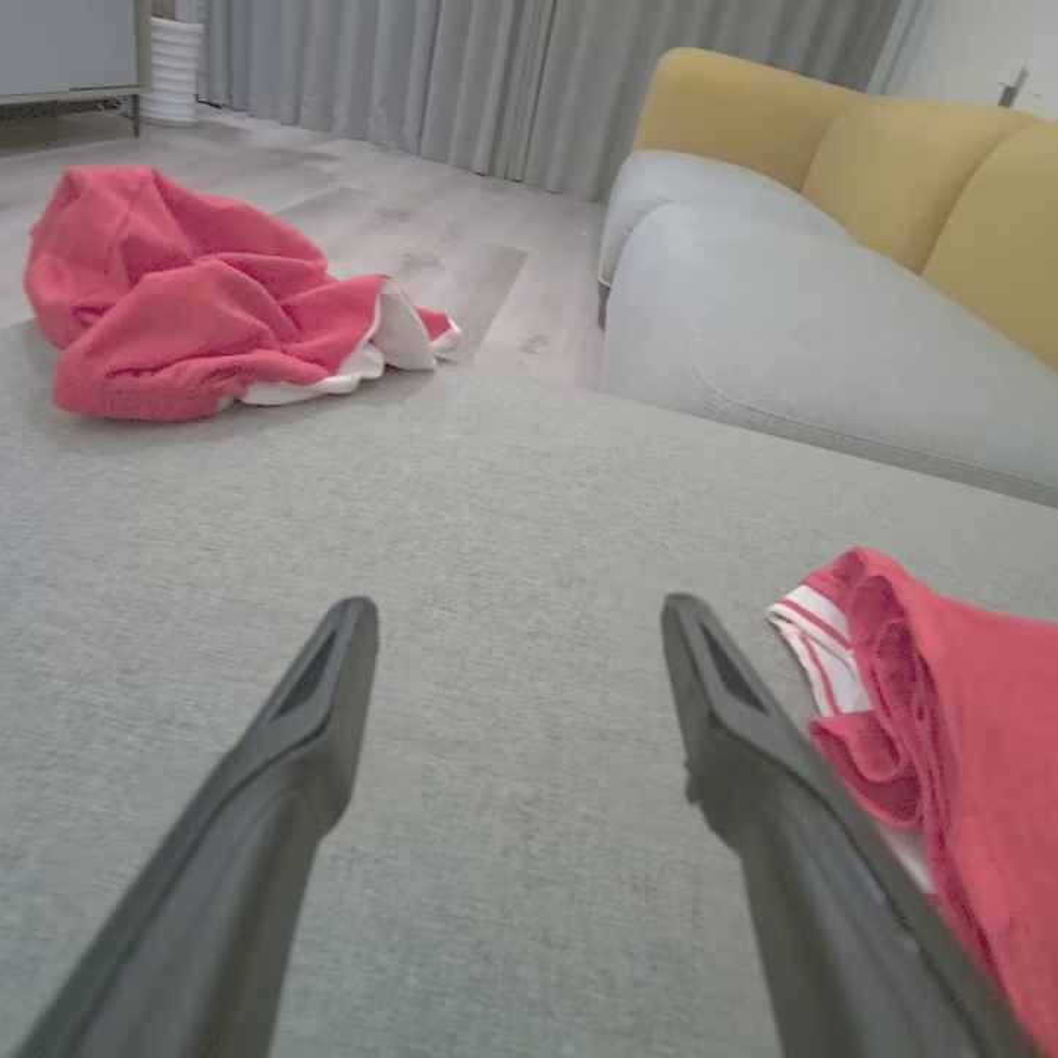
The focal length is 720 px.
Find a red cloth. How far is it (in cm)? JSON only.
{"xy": [193, 306], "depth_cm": 30.3}
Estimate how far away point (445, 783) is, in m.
0.197
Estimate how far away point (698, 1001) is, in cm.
16.8
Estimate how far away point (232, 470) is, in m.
0.293
